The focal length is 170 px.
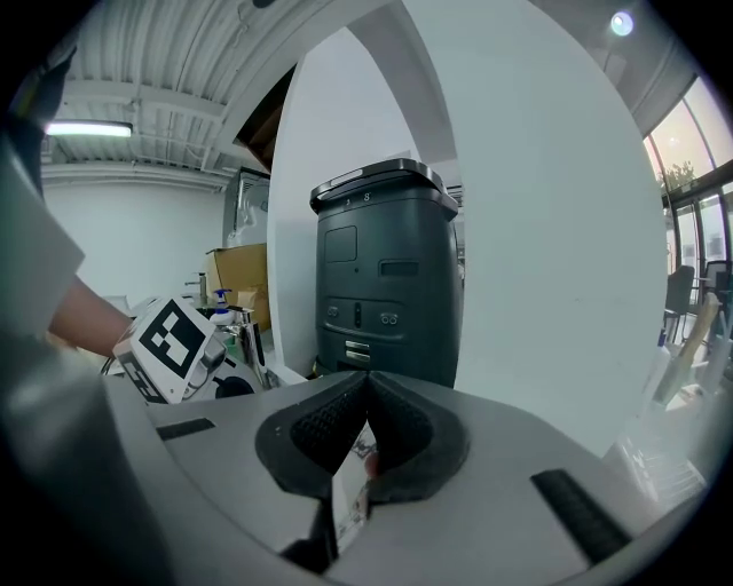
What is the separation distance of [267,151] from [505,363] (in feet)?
9.480

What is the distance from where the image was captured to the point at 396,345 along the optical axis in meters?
0.545

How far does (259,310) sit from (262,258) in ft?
0.906

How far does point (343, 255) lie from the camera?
0.619 meters

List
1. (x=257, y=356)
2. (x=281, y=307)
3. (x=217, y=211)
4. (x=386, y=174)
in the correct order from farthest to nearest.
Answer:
(x=217, y=211), (x=281, y=307), (x=386, y=174), (x=257, y=356)

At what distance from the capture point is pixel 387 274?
53.7 centimetres

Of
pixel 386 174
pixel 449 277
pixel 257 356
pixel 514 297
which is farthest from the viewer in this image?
pixel 449 277

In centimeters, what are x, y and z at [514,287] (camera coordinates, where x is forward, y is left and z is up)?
(11.4, -11.7, 0.0)

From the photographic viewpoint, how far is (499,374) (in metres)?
0.123

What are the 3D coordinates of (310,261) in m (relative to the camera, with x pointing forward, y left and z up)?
(0.904, 0.308, 0.143)

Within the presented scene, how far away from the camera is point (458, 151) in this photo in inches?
4.90

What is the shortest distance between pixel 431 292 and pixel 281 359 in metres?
0.797

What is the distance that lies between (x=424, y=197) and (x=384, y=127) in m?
1.861

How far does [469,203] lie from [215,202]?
4026mm

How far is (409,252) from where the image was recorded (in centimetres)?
50.4

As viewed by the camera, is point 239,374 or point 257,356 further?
point 257,356

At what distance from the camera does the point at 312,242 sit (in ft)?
2.968

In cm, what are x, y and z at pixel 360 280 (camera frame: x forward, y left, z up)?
(58.7, 2.7, 2.4)

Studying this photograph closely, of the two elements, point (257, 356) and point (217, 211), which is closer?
point (257, 356)

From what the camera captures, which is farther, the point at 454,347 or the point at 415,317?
the point at 454,347

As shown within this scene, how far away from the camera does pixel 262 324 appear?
82.9 centimetres

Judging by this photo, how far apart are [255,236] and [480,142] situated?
5.809ft

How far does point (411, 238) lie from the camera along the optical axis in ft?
1.641
